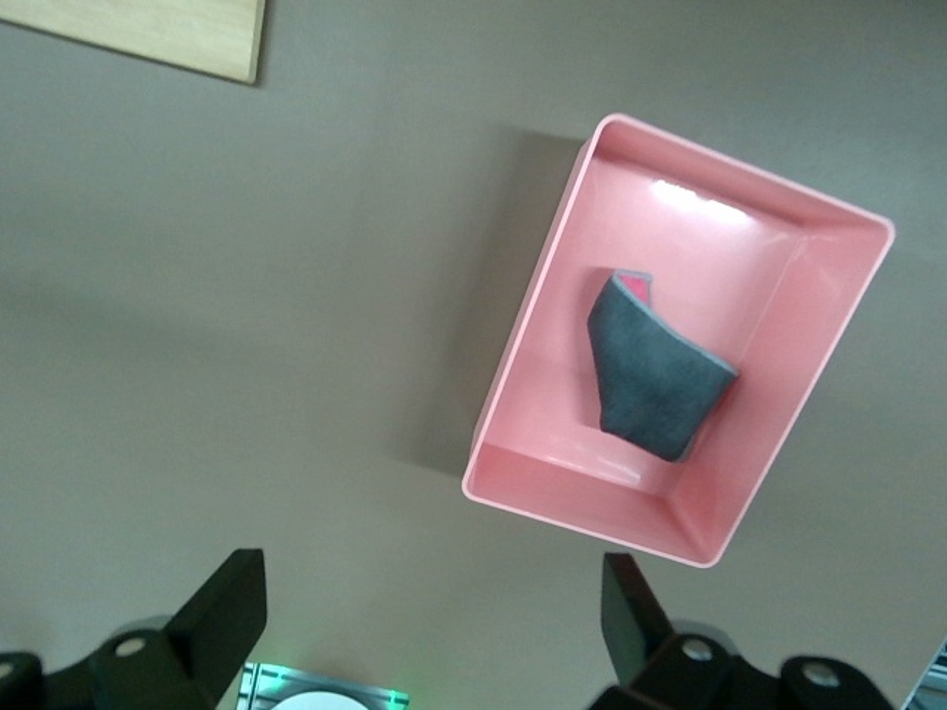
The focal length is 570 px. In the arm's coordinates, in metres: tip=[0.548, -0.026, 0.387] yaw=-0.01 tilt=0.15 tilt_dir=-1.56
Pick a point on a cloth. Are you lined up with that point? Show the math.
Cloth: pixel (651, 367)
Where the gripper would land: (459, 312)
Offset right in the picture ≈ 0.180 m
Offset up in the picture ≈ -0.052 m
Picture right, in the arm's axes = (cos(yaw), sin(yaw)) = (cos(-0.01), sin(-0.01)) = (1.000, -0.010)
Picture up, in the arm's axes = (-sin(yaw), cos(yaw)) = (0.010, 1.000)
Move = offset right × picture right + offset up × picture up = 0.180 × (1.000, -0.010) + (-0.052) × (0.010, 1.000) = (0.179, -0.054) m
Goal = tip + move = (0.548, -0.026) + (0.179, -0.054) = (0.727, -0.080) m
Distance to move = √(0.179² + (-0.054)²) = 0.187 m
Lined up (within 0.02 m)? 0.187 ≥ 0.02, so no
